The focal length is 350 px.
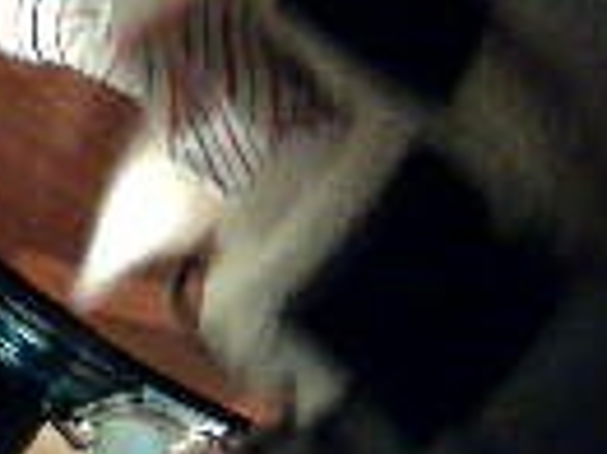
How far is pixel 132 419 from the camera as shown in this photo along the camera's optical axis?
0.383m

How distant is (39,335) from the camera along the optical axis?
1.020 feet

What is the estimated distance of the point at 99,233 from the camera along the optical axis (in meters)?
0.171

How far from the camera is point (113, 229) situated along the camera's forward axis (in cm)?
17.0

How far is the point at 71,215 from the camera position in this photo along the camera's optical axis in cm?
16.1

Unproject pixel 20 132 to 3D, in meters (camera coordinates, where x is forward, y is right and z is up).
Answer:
(0.127, -0.133, 0.038)

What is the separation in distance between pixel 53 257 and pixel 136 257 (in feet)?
0.180

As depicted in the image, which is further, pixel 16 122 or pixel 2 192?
pixel 2 192

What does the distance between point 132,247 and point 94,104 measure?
0.084 metres

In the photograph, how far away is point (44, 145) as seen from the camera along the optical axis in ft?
0.440

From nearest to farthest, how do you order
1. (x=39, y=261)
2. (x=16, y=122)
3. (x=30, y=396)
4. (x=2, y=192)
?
1. (x=16, y=122)
2. (x=2, y=192)
3. (x=39, y=261)
4. (x=30, y=396)

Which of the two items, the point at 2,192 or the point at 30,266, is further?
the point at 30,266

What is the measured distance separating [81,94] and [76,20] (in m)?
0.091

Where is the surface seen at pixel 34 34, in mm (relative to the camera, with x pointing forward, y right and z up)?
(49, -53, 37)

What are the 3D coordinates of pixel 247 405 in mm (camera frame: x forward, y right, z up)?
(296, -33, -149)

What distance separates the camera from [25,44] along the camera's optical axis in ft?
0.164

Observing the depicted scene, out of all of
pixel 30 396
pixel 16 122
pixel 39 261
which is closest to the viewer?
pixel 16 122

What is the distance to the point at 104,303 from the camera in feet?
0.673

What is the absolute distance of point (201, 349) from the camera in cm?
24.0

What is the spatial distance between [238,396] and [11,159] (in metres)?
0.243

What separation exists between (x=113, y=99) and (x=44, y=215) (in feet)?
0.281

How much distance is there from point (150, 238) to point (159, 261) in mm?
17
